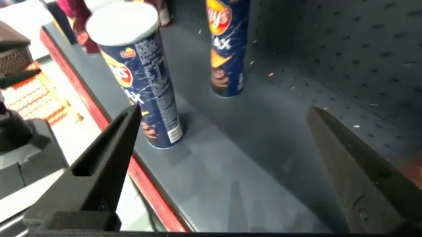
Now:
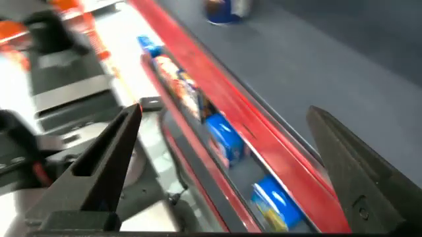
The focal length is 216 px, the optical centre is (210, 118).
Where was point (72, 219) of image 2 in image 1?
on the gripper
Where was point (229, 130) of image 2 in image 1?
hidden
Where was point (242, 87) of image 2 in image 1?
[179, 215]
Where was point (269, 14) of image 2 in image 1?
[200, 131]
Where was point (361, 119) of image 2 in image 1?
out of view
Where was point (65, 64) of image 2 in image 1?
[25, 160]
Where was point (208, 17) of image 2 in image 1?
[150, 142]
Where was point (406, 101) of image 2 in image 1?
[292, 218]
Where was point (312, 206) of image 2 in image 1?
out of view
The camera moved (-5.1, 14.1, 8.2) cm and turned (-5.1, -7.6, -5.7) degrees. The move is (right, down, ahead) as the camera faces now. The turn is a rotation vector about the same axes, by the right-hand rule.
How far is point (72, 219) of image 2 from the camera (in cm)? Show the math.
Same point in image 1: it moves with the camera, so can't triangulate
Depth ~ 6.0 cm
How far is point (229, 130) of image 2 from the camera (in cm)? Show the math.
Same point in image 1: hidden, so can't triangulate
Depth ~ 53.3 cm
